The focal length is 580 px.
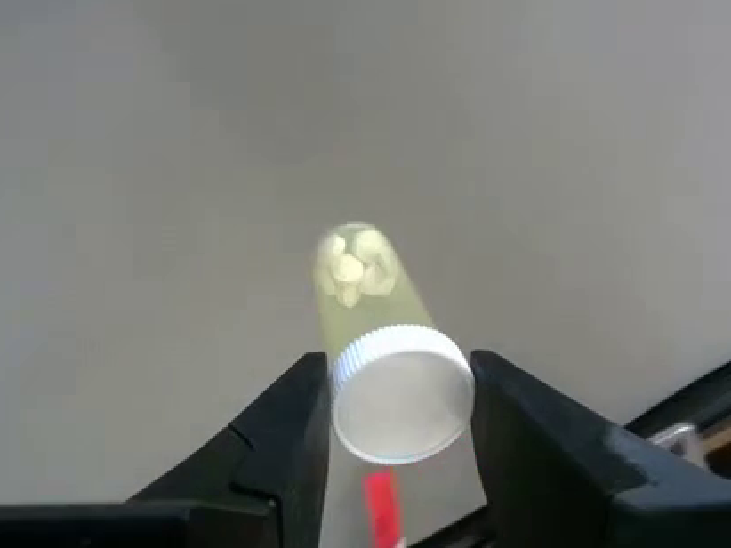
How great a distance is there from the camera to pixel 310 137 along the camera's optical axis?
0.702 feet

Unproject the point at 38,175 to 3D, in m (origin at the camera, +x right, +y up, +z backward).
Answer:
(-0.114, 0.034, -0.200)

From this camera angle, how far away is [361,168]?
22.1 centimetres

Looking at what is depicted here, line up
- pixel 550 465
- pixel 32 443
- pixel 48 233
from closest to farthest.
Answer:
pixel 550 465
pixel 48 233
pixel 32 443

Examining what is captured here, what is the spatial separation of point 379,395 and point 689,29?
0.216 meters

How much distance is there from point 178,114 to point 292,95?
0.133 ft

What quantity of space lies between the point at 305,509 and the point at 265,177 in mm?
159

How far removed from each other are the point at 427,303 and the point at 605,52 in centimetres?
11.8

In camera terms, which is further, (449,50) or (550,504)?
(449,50)

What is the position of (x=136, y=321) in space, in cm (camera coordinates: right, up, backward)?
(-8.9, -1.8, -22.3)

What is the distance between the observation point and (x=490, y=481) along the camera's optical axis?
0.322ft

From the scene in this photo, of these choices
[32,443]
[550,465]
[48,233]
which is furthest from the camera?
[32,443]

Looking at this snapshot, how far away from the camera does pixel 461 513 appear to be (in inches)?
10.89

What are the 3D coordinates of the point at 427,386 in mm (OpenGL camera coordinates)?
(10, -18, -92)

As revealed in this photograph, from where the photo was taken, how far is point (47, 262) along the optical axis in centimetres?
21.0

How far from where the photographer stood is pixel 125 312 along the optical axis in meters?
0.221

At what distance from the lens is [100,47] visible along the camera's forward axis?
0.191m

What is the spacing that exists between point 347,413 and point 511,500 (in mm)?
28

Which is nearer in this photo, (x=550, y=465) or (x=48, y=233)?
(x=550, y=465)

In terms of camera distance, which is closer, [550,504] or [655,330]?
[550,504]

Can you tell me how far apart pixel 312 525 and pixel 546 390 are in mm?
40

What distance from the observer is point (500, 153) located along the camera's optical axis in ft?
0.754

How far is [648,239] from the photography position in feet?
0.833
